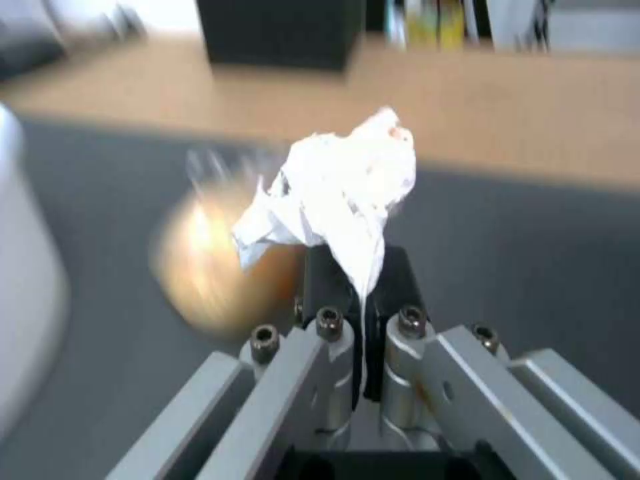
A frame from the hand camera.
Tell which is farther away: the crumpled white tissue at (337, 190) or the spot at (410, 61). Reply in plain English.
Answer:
The spot at (410, 61), by depth.
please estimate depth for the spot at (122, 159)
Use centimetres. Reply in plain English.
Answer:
33.3 centimeters.
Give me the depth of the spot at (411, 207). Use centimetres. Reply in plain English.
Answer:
The depth is 26.9 centimeters.
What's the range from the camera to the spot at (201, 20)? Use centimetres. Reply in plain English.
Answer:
43.6 centimeters from the camera.
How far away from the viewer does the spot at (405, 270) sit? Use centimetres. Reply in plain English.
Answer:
11.4 centimeters or so.
